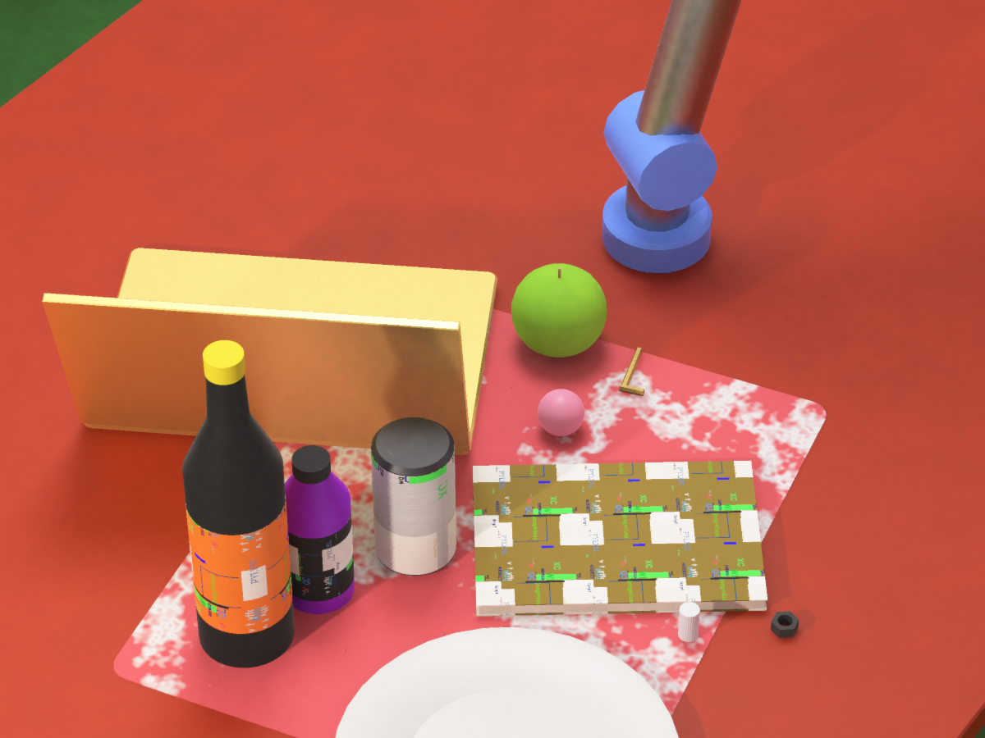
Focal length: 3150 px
* **the ball at x=561, y=412 depth:** 264 cm
* **depth of the bottle at x=318, y=534:** 245 cm
* **the can at x=414, y=495 depth from viewpoint:** 248 cm
* **measured depth of the hex key at x=629, y=375:** 271 cm
* **depth at point x=536, y=572:** 253 cm
* **depth to point x=851, y=228:** 286 cm
